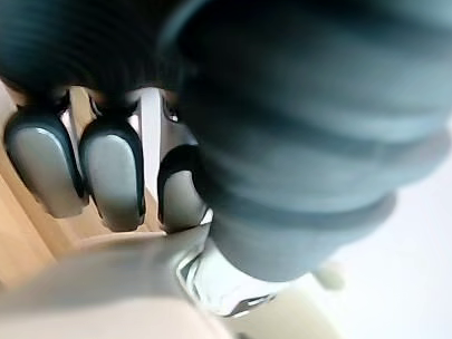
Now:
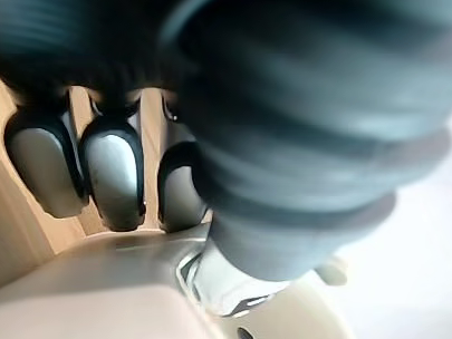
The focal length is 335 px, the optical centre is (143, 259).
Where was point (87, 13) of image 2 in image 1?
on the gripper
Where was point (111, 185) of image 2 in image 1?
moved
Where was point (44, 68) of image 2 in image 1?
on the gripper
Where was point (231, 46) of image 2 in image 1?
on the gripper
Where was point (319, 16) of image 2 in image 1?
on the gripper
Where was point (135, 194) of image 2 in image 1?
on the gripper
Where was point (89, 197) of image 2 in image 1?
on the gripper
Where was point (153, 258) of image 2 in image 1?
moved
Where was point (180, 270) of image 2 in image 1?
moved
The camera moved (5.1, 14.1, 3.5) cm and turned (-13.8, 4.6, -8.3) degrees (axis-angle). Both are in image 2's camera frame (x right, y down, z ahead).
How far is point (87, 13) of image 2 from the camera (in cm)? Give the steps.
In image 1: it moves with the camera, so can't triangulate
Estimated depth ≈ 4.7 cm
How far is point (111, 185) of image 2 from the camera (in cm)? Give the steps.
In image 1: it moved, so can't triangulate
Estimated depth ≈ 8.3 cm
